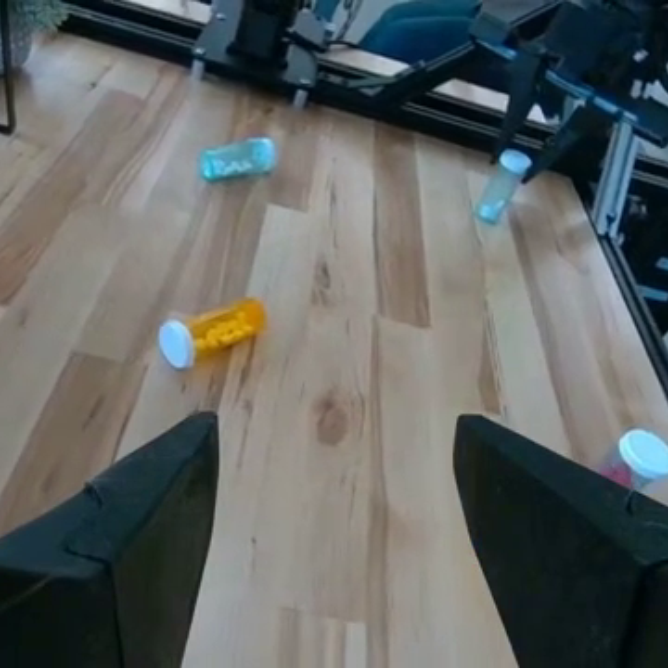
<question>Is the x-value of the orange bottle near x=197, y=336 larger than that of the white cap near x=646, y=453 in the image?</question>
<answer>No</answer>
<question>Suppose a tracker confused the two and placed the white cap near x=646, y=453 at the orange bottle near x=197, y=336's location. In the image, is its error toward the right or left?</question>
<answer>Left</answer>
<question>Looking from the bottom of the picture upward, is the light blue bottle near x=245, y=158 seen later than the white cap near x=646, y=453?</question>
<answer>Yes</answer>
<question>In a re-render with exponential distance fog, which would show stronger contrast, the white cap near x=646, y=453 or the light blue bottle near x=245, y=158?</question>
<answer>The white cap</answer>
<question>If the two objects were slid sideways until they lined up along the camera's line of sight, which would block the other from view, the white cap near x=646, y=453 or the light blue bottle near x=245, y=158?</question>
<answer>The white cap</answer>
